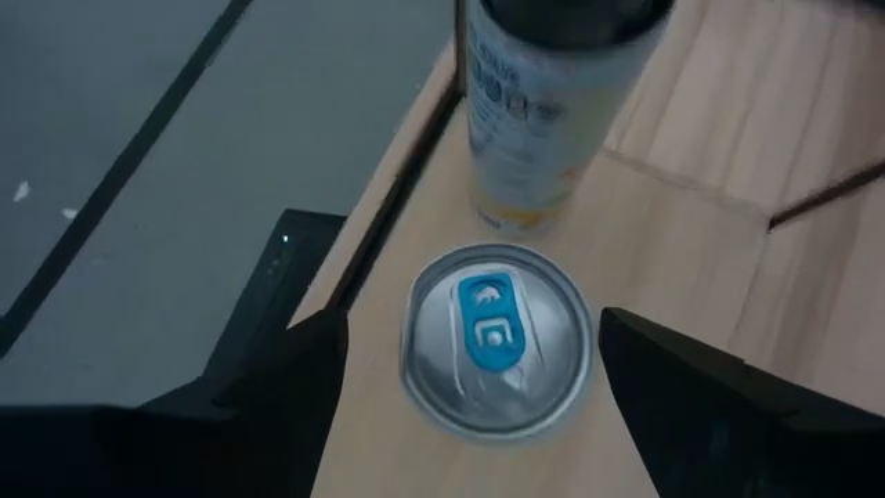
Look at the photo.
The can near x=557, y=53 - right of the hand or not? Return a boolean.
True
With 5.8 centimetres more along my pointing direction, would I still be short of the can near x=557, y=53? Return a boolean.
False
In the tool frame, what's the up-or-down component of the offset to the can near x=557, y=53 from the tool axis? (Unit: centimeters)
6 centimetres up
